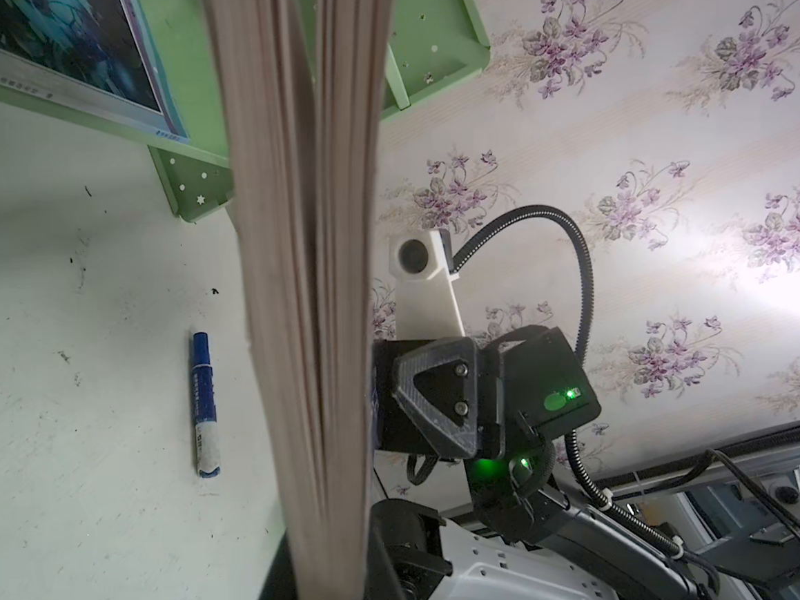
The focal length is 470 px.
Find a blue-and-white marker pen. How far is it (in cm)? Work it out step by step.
Location: (203, 402)
Edges: (199, 331), (208, 478)
Span in pixels = √((208 - 199)² + (478 - 331)²) = 147 px
Physical span ≈ 13.0 cm
Depth = focal length × physical span / span in pixels = 470 × 13.0 / 147 = 41.6 cm
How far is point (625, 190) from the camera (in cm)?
64.7
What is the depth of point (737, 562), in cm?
59.9
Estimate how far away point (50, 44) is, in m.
0.218
